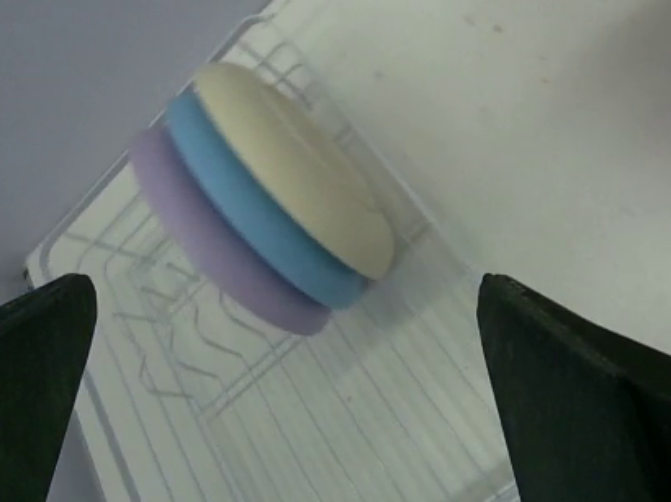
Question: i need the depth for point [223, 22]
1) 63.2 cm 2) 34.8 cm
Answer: 1) 63.2 cm

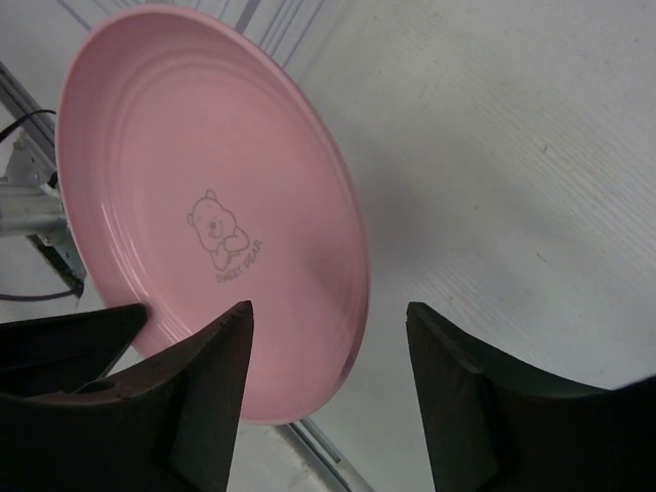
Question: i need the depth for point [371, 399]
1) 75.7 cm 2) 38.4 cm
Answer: 2) 38.4 cm

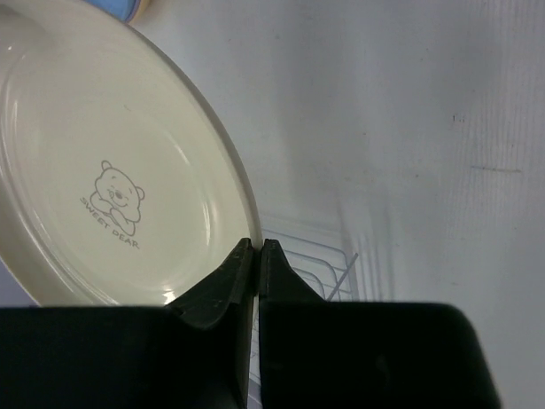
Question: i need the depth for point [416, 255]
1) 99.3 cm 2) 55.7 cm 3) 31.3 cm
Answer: 3) 31.3 cm

